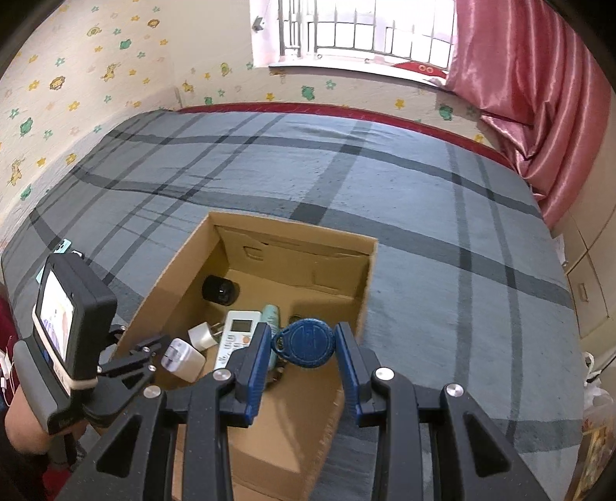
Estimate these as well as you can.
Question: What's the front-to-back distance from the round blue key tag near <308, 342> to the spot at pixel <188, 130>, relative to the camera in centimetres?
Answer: Around 69.4 centimetres, I think.

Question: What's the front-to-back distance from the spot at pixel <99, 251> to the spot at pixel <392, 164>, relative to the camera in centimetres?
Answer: Around 18.2 centimetres, I think.

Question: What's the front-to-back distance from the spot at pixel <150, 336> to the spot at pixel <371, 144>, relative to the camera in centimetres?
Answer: Around 43.1 centimetres, I think.

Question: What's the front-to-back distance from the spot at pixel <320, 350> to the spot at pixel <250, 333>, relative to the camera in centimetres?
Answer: Around 16.6 centimetres, I think.

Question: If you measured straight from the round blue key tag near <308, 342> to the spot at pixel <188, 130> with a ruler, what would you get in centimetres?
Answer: Estimated: 100.9 centimetres.

